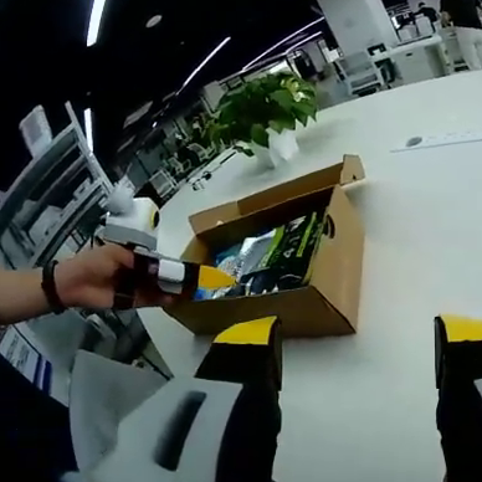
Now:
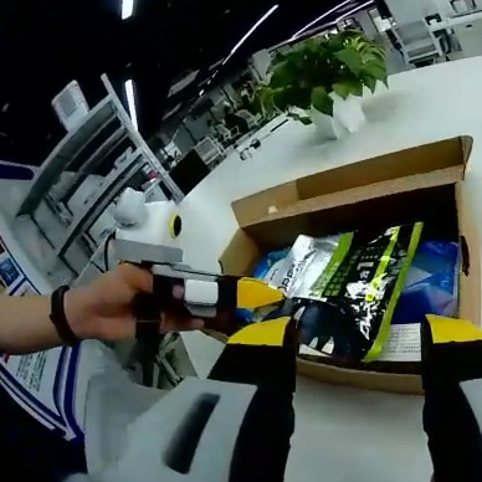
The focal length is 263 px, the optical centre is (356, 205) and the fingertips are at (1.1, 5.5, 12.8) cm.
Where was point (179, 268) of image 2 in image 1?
[154, 253]
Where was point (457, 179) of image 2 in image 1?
[337, 184]
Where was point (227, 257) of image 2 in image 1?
[186, 256]
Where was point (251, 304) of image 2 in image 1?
[210, 286]
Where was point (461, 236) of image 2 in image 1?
[327, 215]
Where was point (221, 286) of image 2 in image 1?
[187, 267]
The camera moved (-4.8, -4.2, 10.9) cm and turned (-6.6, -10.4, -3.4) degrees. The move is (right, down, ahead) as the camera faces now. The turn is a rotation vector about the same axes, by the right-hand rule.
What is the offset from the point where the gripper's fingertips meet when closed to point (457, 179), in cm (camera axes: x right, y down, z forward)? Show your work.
Match in image 1: (337, 184)
Lens distortion: too large to triangulate
Depth: about 20.6 cm
Right of the camera: about 8.4 cm
Down from the camera: about -2.2 cm
Offset = (right, down, depth) - fingertips = (8.4, -2.2, 20.6) - (1.1, 5.5, 12.8) = (7.3, -7.7, 7.8) cm
If I closed now, would that point be between the fingertips? no
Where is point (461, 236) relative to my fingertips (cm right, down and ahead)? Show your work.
Match in image 1: (327, 215)
Lens distortion: small
Without the rotation = (327, 215) rotated by (6.6, 10.4, 3.4) degrees = (375, 184)
Shift in x = 375 - 461 = -86 px
Pixels from centre = 375 - 356 = 19 px
Depth = (focal length * move right - pixels from centre * move ahead) / shift = (263 * (-4.8) - 19 * 10.9) / (-86) = (-1262.4 - 207.1) / (-86) = -1469.5 / (-86) = 17.1 cm
Right of the camera: about 7.3 cm
Down from the camera: about 2.2 cm
Offset = (right, down, depth) - fingertips = (7.3, 2.2, 17.1) - (1.1, 5.5, 12.8) = (6.2, -3.3, 4.3) cm
If I closed now, would that point be between the fingertips? no
